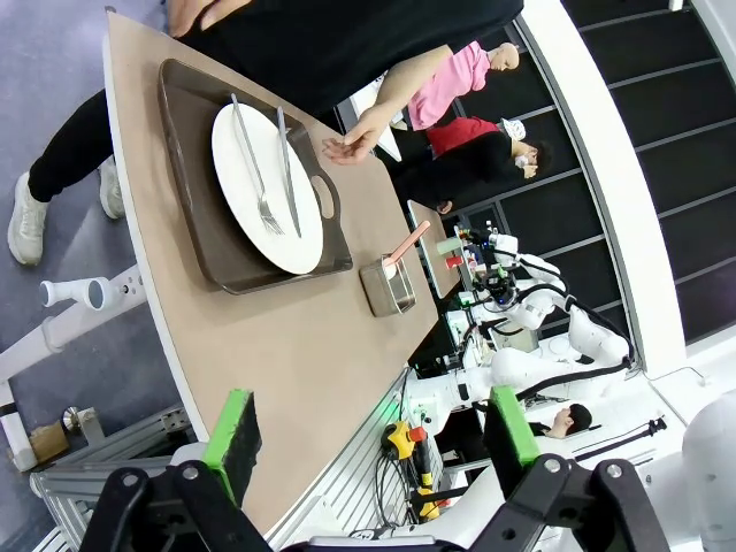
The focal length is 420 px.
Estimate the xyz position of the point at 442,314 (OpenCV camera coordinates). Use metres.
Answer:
(0.420, 0.181, 2.314)

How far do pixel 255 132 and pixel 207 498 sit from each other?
1.800 ft

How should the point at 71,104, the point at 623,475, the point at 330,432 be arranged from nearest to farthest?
the point at 623,475 → the point at 330,432 → the point at 71,104

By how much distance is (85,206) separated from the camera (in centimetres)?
114.2

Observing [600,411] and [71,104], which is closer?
[71,104]

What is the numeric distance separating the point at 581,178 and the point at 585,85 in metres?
1.122

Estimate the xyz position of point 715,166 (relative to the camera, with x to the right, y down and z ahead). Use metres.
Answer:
(4.119, -1.372, 3.559)

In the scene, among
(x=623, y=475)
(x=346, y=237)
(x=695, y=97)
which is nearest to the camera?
(x=623, y=475)

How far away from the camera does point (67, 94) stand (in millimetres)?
1118

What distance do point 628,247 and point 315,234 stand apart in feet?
15.575

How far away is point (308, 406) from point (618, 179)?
15.734ft

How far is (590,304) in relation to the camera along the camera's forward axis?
475.8 cm

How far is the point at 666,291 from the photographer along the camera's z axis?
4.127m

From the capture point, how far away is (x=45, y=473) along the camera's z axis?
653 millimetres

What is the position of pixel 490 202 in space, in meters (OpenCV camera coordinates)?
(1.539, -0.990, 5.008)

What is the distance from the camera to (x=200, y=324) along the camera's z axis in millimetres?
378

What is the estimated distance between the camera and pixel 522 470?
0.103m

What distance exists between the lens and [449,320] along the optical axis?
2.358 meters

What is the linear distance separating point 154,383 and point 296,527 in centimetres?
88.3

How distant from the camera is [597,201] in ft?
14.338

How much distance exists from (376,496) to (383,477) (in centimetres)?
6.7

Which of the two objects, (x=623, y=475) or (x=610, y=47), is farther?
(x=610, y=47)
